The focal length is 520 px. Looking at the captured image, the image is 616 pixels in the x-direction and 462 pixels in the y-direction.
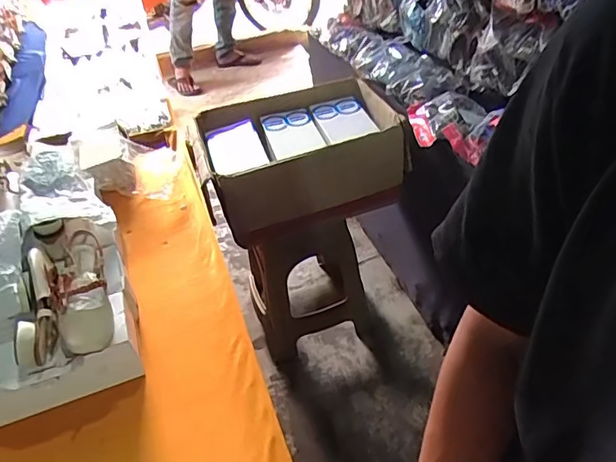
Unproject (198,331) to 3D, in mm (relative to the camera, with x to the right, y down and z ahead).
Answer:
(-202, 185, 960)

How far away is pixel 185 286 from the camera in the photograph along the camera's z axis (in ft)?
3.457

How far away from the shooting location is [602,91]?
243mm

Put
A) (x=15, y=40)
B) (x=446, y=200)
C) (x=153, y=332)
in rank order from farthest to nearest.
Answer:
(x=15, y=40)
(x=446, y=200)
(x=153, y=332)

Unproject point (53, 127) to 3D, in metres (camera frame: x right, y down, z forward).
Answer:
(-0.888, -0.361, 1.825)

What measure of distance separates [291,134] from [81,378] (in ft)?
3.001

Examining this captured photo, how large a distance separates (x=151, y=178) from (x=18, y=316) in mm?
539

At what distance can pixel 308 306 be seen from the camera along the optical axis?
1.953m

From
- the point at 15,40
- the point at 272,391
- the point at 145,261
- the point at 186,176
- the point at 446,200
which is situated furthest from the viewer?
the point at 15,40

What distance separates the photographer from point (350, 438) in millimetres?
1455

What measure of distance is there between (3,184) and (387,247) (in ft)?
4.175

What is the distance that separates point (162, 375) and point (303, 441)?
0.695 m

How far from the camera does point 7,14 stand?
2244 mm

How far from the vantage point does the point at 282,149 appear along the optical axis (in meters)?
1.529

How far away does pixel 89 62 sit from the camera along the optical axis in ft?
6.661

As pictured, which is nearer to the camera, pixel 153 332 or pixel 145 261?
pixel 153 332

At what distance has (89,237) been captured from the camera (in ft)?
3.192

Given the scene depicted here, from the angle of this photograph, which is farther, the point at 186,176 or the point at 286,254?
the point at 286,254

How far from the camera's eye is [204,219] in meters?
1.171

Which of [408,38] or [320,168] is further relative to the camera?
[408,38]

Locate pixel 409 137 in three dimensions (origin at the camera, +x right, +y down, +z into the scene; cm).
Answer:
(27.2, -25.1, 140.1)

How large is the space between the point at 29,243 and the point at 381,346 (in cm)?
109.3

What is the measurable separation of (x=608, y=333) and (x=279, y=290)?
1320 mm
